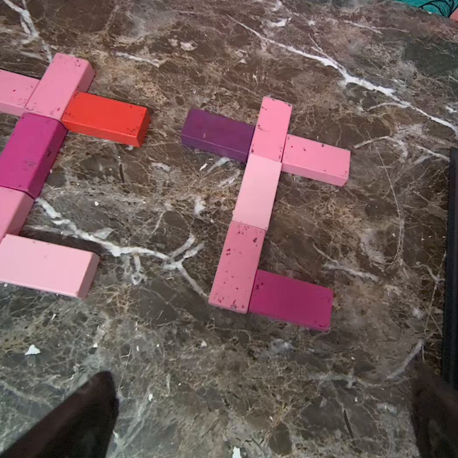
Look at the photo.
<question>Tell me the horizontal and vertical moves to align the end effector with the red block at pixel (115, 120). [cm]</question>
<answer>left: 12.4, then up: 4.5</answer>
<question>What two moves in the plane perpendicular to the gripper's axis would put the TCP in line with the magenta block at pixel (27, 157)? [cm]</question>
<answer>left: 17.9, then up: 2.6</answer>
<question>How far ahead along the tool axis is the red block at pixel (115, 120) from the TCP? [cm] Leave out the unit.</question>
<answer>18.7</answer>
